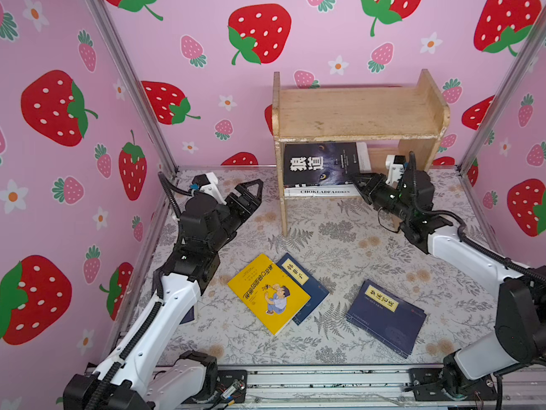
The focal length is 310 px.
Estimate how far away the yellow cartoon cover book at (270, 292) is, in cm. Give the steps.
True size ≈ 20.7 cm
Edge pixels: (245, 268), (294, 317)
Apparent size = √((294 - 245)² + (317 - 268)²) = 69 px
Depth = focal length · true size / apparent size = 310 · 20.7 / 69 = 93.0 cm
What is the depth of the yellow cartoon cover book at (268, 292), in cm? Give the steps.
True size ≈ 14.5 cm
Edge pixels: (250, 311), (286, 274)
Apparent size = √((286 - 250)² + (311 - 274)²) = 52 px
Depth = focal length · true size / apparent size = 310 · 14.5 / 52 = 86.4 cm
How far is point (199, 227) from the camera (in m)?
0.548
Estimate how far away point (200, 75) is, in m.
0.964
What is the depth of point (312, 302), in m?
0.884
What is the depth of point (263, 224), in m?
1.073
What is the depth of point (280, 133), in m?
0.712
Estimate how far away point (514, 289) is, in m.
0.450
